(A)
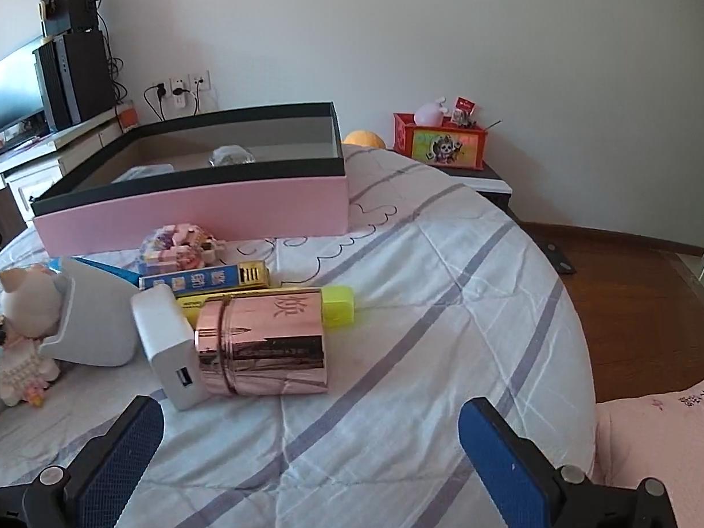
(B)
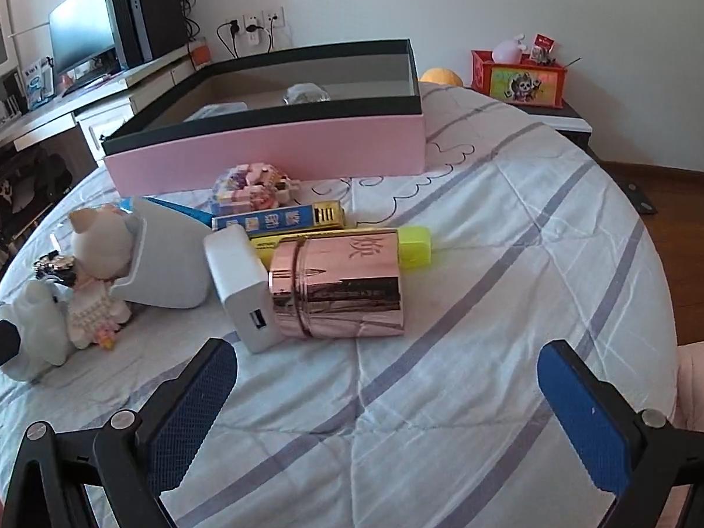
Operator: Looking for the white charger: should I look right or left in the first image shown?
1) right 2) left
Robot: 2
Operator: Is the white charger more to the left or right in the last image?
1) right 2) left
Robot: 2
